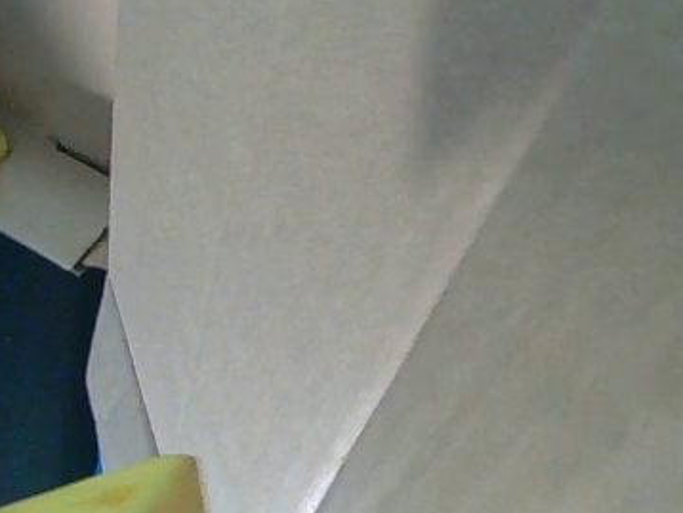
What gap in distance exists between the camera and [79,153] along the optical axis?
372 millimetres

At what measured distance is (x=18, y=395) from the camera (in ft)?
2.572

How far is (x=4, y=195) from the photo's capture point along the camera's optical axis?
0.352 meters

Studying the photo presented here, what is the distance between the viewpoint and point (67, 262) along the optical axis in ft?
1.139

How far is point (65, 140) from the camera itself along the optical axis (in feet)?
1.213

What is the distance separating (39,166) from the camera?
0.361 metres

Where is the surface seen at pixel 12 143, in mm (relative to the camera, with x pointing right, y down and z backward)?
(-157, -54, -363)

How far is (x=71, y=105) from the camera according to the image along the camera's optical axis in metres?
0.350

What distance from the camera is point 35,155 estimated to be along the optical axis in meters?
0.363

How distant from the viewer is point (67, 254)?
0.348 meters
